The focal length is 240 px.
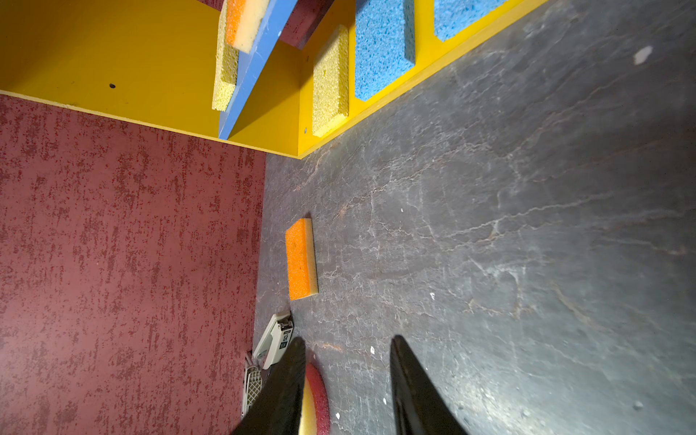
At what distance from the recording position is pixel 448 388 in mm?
194

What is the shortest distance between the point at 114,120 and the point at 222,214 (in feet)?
0.974

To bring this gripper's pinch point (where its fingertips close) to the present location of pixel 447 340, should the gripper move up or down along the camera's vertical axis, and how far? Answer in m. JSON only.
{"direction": "down", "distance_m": 0.046}

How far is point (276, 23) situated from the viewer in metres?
0.177

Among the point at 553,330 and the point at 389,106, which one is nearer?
the point at 553,330

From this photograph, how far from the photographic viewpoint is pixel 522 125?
6.48 inches

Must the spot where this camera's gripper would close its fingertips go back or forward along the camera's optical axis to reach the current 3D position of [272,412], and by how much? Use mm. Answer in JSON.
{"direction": "back", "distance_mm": 34}

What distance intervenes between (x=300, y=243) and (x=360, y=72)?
24.7 centimetres

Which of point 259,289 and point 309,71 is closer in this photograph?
point 309,71

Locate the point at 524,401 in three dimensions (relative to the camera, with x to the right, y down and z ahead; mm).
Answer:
(114, 110, 152)

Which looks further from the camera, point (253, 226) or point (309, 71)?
point (253, 226)

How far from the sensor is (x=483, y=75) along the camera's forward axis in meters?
0.189

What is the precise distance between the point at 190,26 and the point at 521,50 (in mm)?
444

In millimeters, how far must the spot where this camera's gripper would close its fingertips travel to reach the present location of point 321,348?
296

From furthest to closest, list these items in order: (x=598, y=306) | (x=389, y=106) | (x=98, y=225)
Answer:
(x=98, y=225) > (x=389, y=106) > (x=598, y=306)

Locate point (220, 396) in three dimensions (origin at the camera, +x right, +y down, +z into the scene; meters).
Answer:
(-0.329, 0.459, 0.654)

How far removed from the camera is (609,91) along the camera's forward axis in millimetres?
131

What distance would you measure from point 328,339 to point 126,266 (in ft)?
1.696

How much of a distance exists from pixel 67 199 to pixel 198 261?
0.899 ft

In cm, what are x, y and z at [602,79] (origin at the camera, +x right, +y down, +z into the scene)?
(14.3, -6.9, 13.4)

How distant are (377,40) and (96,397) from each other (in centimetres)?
82.1

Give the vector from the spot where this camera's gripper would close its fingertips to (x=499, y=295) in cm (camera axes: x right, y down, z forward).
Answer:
(10.8, 0.3, 7.3)

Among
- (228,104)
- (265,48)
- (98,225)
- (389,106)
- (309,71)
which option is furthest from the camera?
(98,225)

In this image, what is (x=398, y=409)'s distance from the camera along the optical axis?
8.2 centimetres

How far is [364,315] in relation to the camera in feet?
0.933

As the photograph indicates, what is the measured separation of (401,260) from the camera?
0.800ft

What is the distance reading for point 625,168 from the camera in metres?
0.125
